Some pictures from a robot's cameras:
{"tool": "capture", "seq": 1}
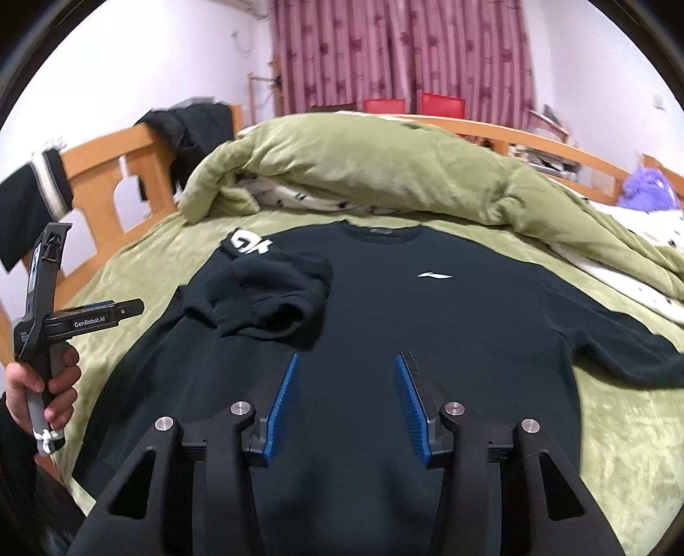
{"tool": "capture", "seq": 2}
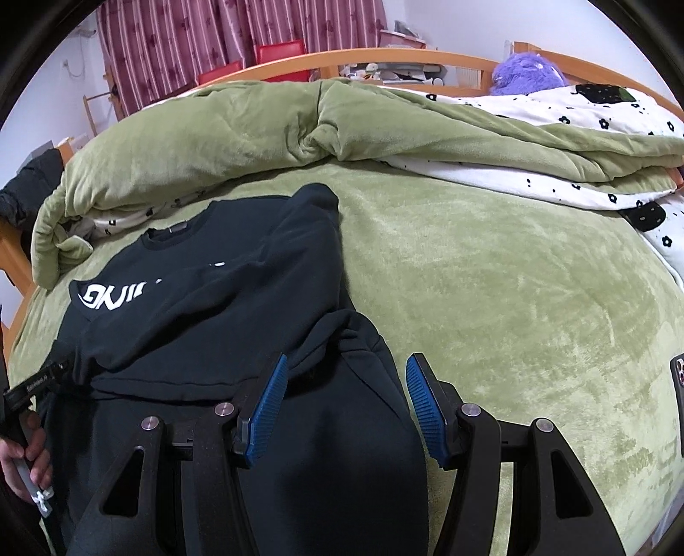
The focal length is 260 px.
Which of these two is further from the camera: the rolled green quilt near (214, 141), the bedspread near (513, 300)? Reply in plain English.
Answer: Of the rolled green quilt near (214, 141) and the bedspread near (513, 300), the camera is farther from the rolled green quilt.
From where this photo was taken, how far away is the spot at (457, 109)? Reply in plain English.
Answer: The depth of the spot at (457, 109) is 39.8 centimeters.
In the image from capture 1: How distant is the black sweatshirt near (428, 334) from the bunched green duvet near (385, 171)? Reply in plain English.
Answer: The vector from the bunched green duvet near (385, 171) to the black sweatshirt near (428, 334) has a length of 39.4 centimeters.
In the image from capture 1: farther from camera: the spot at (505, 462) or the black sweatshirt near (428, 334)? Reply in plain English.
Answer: In terms of distance to the camera, between the spot at (505, 462) and the black sweatshirt near (428, 334) the larger belongs to the black sweatshirt near (428, 334).
